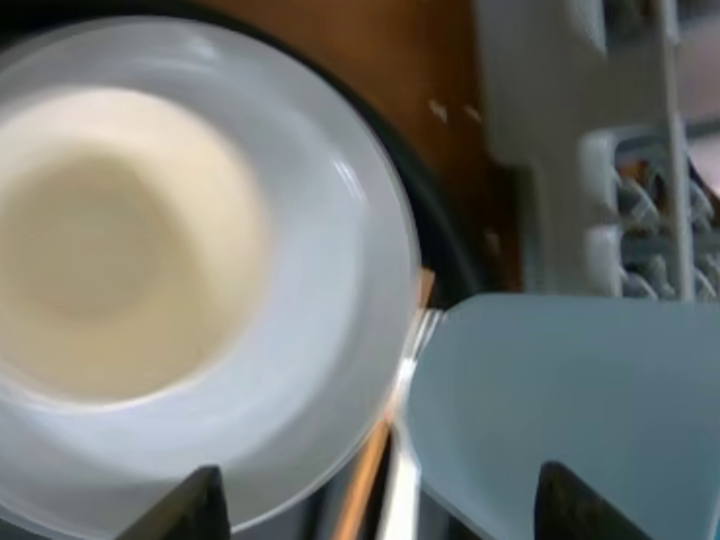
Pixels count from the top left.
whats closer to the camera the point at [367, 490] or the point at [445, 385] the point at [445, 385]
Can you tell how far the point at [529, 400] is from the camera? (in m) 0.130 metres
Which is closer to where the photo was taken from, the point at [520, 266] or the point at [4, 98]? the point at [4, 98]
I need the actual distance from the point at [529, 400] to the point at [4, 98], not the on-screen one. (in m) 0.190 metres
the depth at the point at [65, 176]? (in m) 0.227 metres
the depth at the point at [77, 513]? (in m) 0.217 metres
